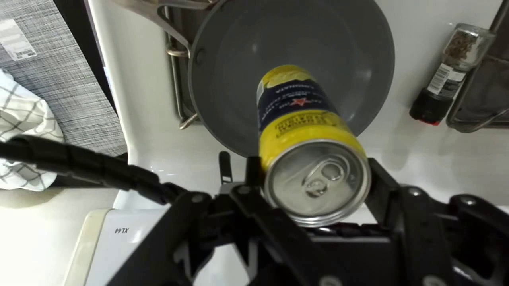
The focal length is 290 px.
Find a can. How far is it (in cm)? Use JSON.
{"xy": [315, 166], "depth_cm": 15.0}
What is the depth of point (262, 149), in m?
0.16
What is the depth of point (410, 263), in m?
0.07
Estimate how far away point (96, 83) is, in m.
0.54
